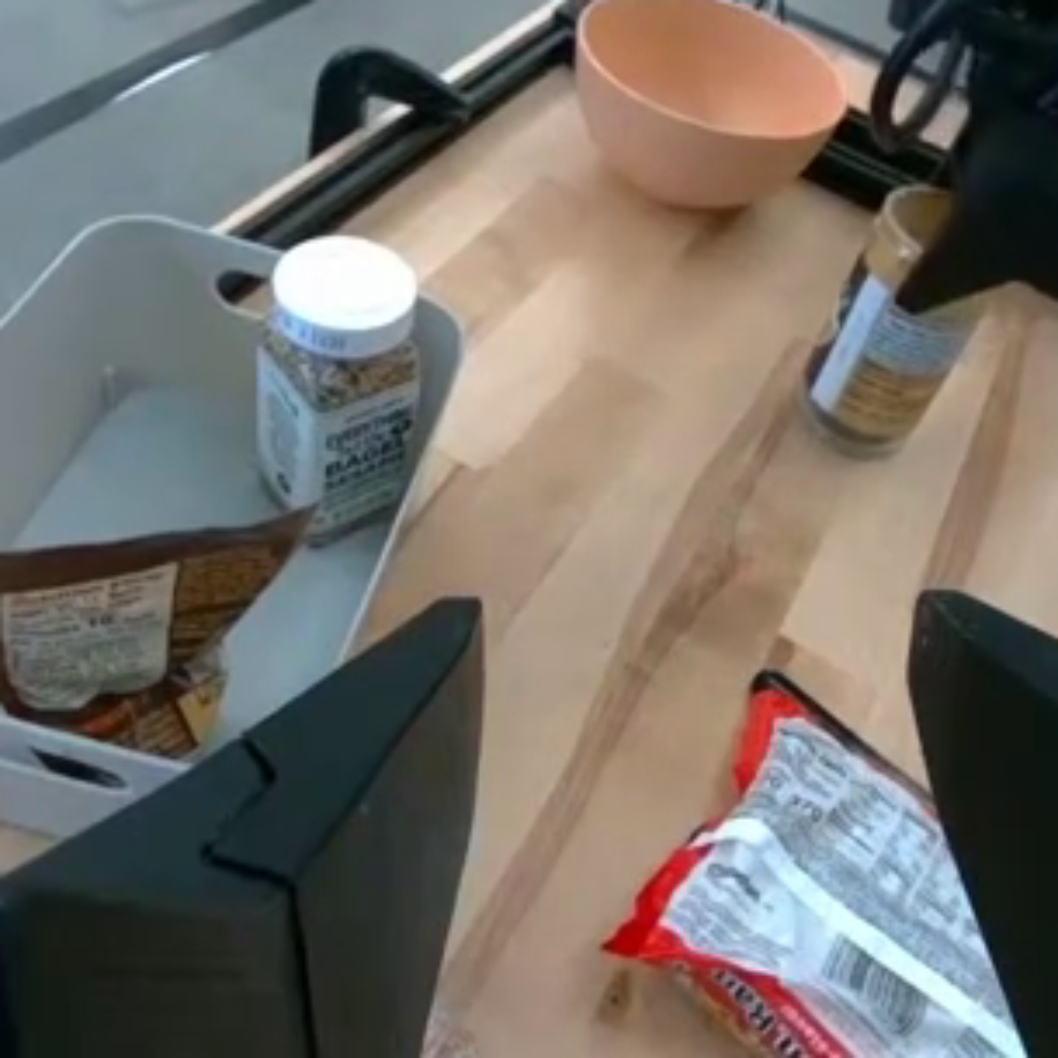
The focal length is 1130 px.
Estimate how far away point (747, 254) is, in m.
0.610
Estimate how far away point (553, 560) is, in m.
0.441
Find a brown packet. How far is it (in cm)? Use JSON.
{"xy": [123, 626], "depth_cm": 28.2}
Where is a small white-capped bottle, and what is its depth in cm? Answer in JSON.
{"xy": [334, 379], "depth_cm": 35.4}
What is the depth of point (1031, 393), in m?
0.585
